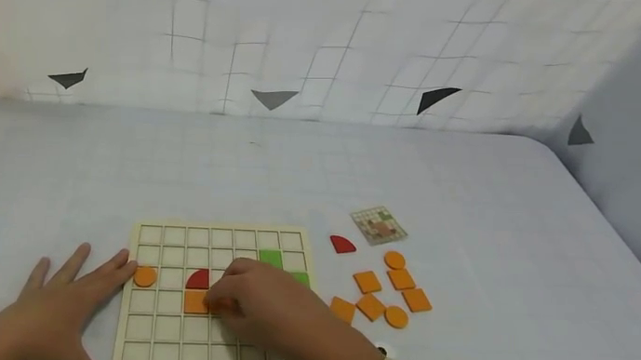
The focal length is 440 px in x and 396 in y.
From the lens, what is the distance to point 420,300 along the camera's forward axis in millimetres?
585

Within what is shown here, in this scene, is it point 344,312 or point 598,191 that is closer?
point 344,312

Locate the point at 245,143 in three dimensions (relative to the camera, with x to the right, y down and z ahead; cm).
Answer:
(-11.4, -6.0, 67.5)

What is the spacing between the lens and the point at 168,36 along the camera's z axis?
55.8 cm

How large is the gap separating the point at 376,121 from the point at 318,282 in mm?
344

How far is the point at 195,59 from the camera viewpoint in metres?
0.60

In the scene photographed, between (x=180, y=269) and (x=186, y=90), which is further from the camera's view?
(x=186, y=90)

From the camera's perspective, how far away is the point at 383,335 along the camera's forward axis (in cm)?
53.9

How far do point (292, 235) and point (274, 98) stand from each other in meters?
0.25

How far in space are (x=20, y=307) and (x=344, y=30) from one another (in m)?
0.53

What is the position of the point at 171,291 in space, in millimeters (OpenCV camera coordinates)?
(-164, 138, 489)

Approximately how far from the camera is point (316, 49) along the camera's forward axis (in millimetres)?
628

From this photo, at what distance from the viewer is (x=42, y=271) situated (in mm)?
448

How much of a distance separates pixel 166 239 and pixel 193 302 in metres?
0.09

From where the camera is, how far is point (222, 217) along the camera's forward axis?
572 millimetres

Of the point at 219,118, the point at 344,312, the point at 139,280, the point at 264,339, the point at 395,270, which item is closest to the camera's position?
the point at 264,339

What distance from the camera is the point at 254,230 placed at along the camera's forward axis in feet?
1.89

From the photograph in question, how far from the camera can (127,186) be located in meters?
0.55

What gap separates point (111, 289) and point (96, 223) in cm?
9.8

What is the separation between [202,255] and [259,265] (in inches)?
3.82

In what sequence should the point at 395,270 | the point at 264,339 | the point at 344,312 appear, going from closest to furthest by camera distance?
the point at 264,339 < the point at 344,312 < the point at 395,270

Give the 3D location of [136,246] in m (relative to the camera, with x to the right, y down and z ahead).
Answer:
(-0.215, 0.090, 0.505)
